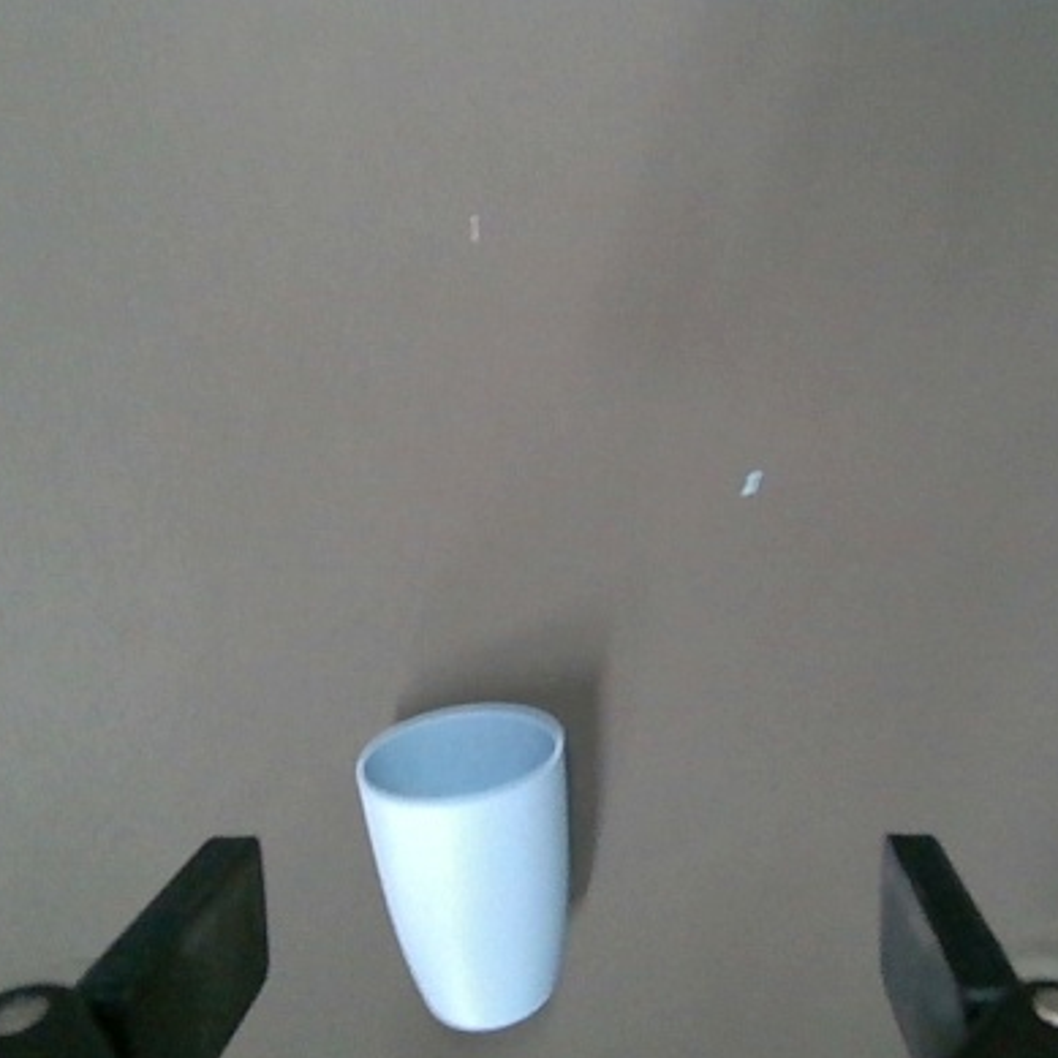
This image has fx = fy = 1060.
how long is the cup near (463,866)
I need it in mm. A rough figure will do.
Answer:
131 mm.
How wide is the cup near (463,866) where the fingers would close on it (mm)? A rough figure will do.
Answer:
76 mm.
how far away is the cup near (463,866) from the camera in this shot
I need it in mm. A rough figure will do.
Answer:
388 mm.
